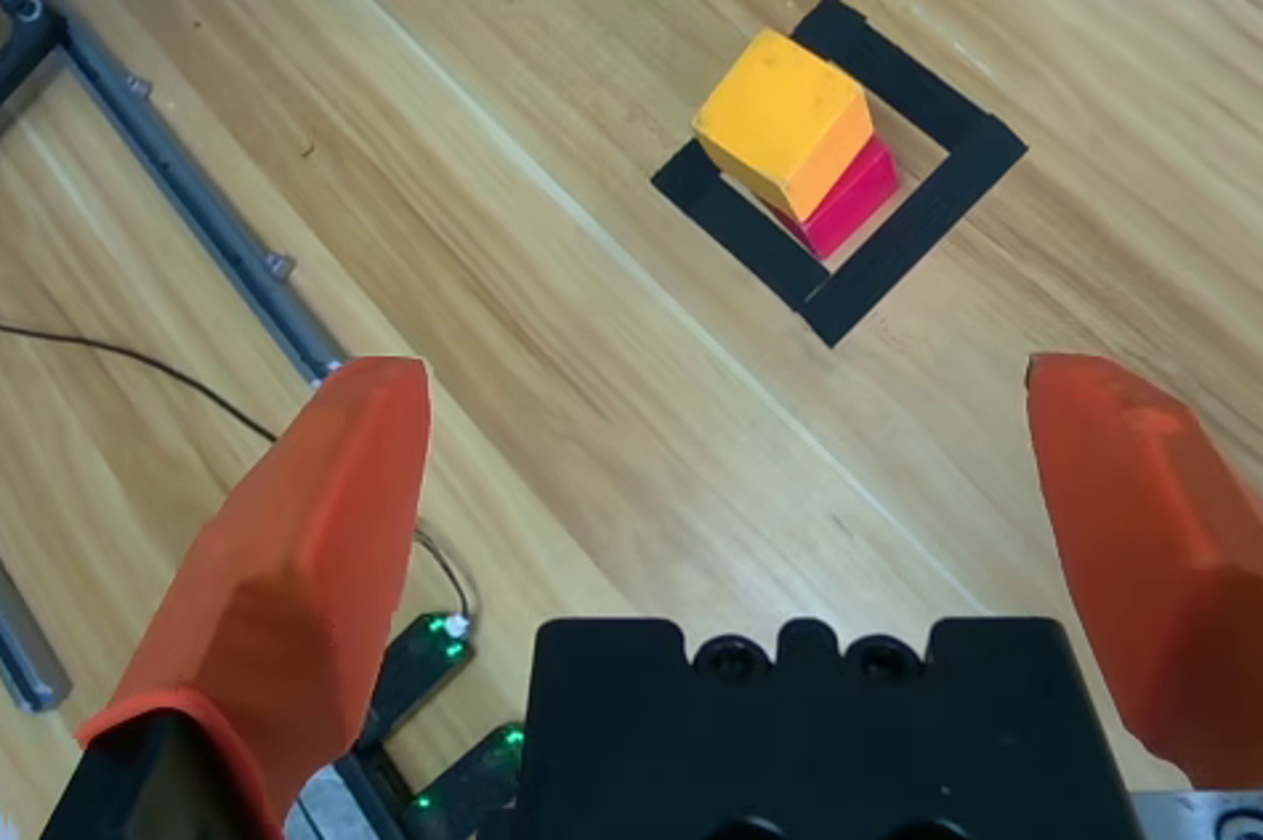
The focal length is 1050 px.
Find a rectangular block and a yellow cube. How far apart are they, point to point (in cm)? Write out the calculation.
Rectangular block: pixel (868, 182), depth ≈ 36.1 cm
Yellow cube: pixel (785, 120), depth ≈ 32.1 cm
Difference in the image plane ≈ 3.5 cm
Depth difference = 36.1 − 32.1 = 4.0 cm
Total distance = √(difference in the image plane² + depth difference²) = √(3.5² + 4.0²) = 5.3 cm
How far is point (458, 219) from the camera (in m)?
0.441
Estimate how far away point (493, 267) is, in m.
0.431
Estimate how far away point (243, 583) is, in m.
0.096
